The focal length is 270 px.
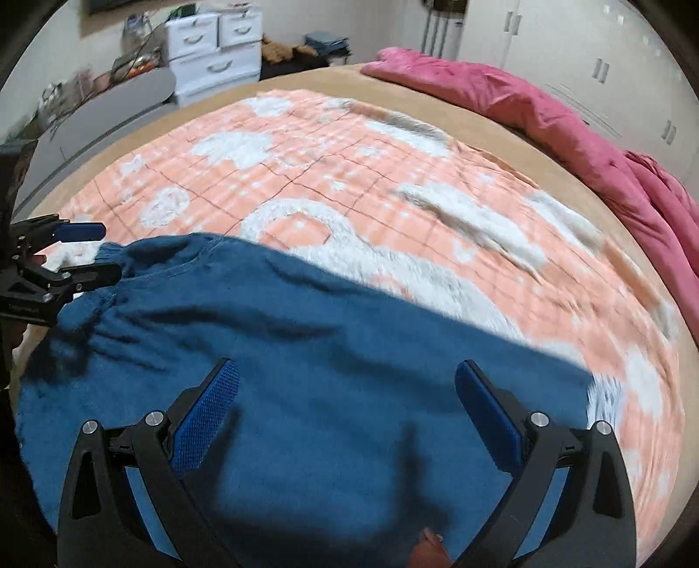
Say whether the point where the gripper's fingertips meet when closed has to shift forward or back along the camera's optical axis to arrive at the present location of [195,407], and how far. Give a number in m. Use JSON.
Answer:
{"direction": "back", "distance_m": 0.058}

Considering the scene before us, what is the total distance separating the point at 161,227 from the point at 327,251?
170mm

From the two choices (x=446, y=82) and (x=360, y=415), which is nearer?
(x=360, y=415)

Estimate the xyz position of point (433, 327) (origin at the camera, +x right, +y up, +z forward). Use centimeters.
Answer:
(5.8, -2.7, 17.3)

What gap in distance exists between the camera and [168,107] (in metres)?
0.810

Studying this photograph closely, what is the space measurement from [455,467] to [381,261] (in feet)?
0.531

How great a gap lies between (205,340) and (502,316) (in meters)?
0.223

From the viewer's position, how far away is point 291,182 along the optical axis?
26.2cm

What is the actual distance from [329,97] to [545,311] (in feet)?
1.760

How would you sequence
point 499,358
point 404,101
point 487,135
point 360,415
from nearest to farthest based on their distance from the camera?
point 360,415 → point 499,358 → point 487,135 → point 404,101

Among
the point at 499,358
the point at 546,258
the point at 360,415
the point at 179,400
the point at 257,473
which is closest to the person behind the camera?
the point at 179,400

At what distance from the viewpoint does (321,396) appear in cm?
14.6

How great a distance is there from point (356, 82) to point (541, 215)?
633 millimetres

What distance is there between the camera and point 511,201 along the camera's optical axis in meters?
0.292

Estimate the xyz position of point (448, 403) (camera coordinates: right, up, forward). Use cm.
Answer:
(6.3, -7.2, 14.8)

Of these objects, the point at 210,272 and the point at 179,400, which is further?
the point at 210,272

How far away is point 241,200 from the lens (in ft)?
0.787

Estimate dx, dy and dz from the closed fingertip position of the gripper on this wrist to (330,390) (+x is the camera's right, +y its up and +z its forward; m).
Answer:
(-0.011, -0.023, 0.019)

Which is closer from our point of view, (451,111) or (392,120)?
(392,120)

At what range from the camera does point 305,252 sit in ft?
0.694

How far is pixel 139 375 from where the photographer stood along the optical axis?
0.431 feet

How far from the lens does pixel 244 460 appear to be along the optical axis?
0.374 feet

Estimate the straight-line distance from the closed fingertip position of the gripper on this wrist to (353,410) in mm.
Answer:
37

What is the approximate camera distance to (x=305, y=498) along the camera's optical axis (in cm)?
10.5

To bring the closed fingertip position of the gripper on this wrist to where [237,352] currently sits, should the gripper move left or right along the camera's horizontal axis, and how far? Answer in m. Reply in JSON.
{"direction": "left", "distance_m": 0.068}

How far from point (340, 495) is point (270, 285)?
13.5 centimetres

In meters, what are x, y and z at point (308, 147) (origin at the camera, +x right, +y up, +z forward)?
(-0.050, 0.180, 0.309)
